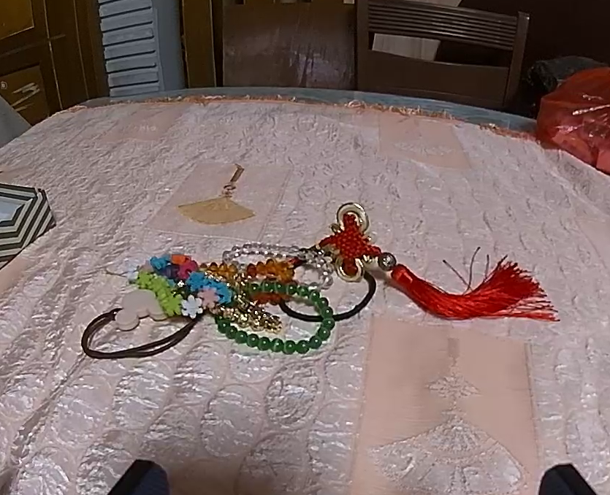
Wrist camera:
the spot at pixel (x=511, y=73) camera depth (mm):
899
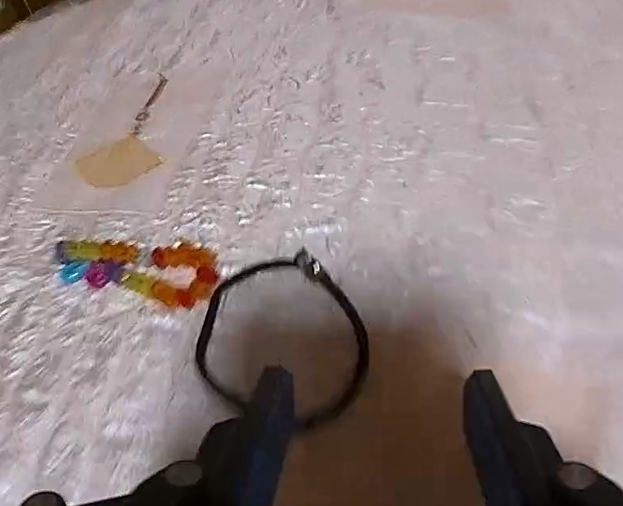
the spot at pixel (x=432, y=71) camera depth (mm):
253
